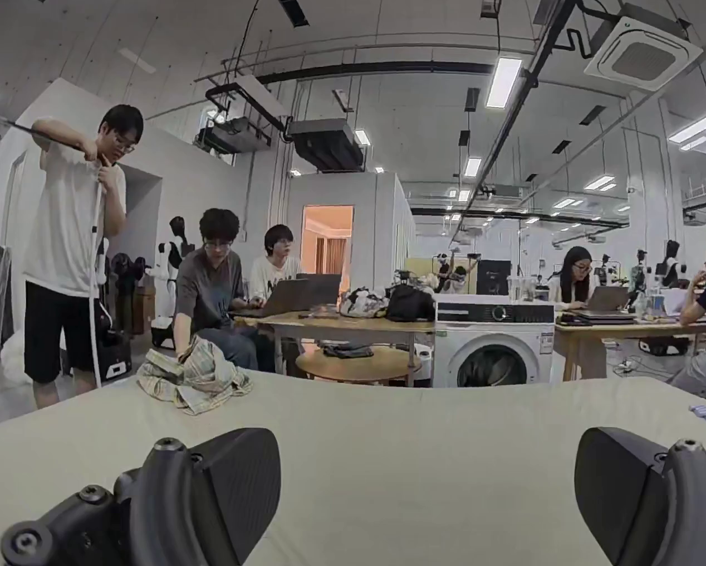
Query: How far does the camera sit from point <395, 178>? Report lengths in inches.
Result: About 251.6 in from the camera.
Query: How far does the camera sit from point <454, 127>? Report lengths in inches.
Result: About 276.4 in from the camera.
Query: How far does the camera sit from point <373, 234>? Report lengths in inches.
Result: About 252.2 in from the camera.
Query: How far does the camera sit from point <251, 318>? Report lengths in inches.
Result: About 60.3 in from the camera.
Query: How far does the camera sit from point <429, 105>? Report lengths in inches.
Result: About 261.7 in from the camera.
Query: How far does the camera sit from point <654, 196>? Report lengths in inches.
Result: About 162.2 in from the camera.
